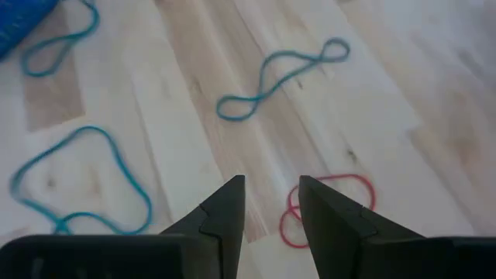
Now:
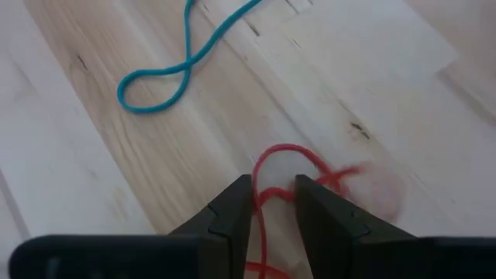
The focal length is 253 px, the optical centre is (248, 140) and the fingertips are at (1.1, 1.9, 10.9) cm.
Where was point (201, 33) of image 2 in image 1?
[268, 81]
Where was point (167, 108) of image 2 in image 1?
[242, 120]
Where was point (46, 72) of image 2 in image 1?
[177, 87]
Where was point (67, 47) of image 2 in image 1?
[191, 75]
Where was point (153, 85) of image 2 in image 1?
[236, 105]
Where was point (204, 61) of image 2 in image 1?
[268, 98]
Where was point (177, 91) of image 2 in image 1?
[249, 112]
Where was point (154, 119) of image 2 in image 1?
[234, 125]
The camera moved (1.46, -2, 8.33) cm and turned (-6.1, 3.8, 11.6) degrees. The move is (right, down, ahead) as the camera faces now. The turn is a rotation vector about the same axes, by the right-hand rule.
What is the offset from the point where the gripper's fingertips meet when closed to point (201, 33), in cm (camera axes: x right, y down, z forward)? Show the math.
In image 1: (268, 81)
Lens distortion: small
Without the rotation = (268, 81) rotated by (6.1, -3.8, -11.6) degrees = (236, 51)
Parallax in x = 236 − 201 = 35 px
Pixels from centre = 236 − 248 = -12 px
Depth = (focal length × move right − pixels from centre × move ahead) / parallax = (253 × 1.46 − (-12) × 8.33) / 35 = (369.38 − (-99.96)) / 35 = 469.34 / 35 = 13.4 cm
Right of the camera = (x − centre x) × depth / focal length = (201 − 248) × 13.4 / 253 = -2.5 cm
Down from the camera = (y − centre y) × depth / focal length = (33 − 140) × 13.4 / 253 = -5.7 cm
From the fingertips = (right, down, depth) − fingertips = (-2.5, -5.7, 13.4) − (1.1, 1.9, 10.9) = (-3.6, -7.6, 2.5) cm
If I closed now, would that point be between the fingertips? no
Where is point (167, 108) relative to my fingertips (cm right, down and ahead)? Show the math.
In image 1: (242, 120)
Lens distortion: small
Without the rotation = (242, 120) rotated by (6.1, -3.8, -11.6) degrees = (218, 96)
Parallax in x = 218 − 167 = 51 px
Pixels from centre = 218 − 248 = -30 px
Depth = (focal length × move right − pixels from centre × move ahead) / parallax = (253 × 1.46 − (-30) × 8.33) / 51 = (369.38 − (-249.9)) / 51 = 619.28 / 51 = 12.1 cm
Right of the camera = (x − centre x) × depth / focal length = (167 − 248) × 12.1 / 253 = -3.9 cm
Down from the camera = (y − centre y) × depth / focal length = (108 − 140) × 12.1 / 253 = -1.5 cm
From the fingertips = (right, down, depth) − fingertips = (-3.9, -1.5, 12.1) − (1.1, 1.9, 10.9) = (-5.0, -3.4, 1.2) cm
If I closed now, would that point be between the fingertips? no
